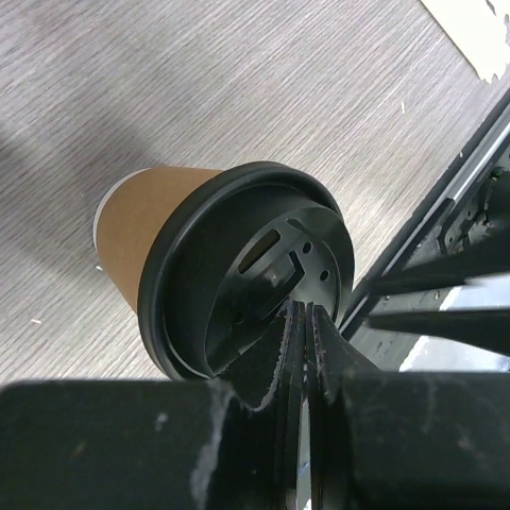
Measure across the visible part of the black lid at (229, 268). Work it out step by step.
Real span ≈ 7.4 cm
Edge pixels: (138, 309), (341, 219)
Span in pixels = √((341 - 138)² + (309 - 219)²) = 222 px
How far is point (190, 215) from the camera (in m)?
0.12
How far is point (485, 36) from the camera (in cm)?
38.3
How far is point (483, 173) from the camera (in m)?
0.46
